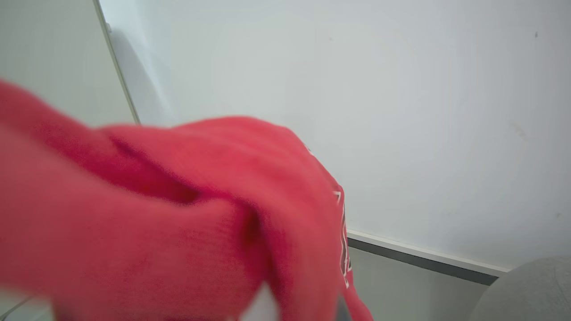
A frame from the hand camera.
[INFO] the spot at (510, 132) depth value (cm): 40.5
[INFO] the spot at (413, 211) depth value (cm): 57.4
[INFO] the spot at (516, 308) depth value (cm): 27.1
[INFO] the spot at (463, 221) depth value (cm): 52.7
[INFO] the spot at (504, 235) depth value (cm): 49.4
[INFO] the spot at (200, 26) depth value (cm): 60.6
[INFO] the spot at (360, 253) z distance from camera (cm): 72.2
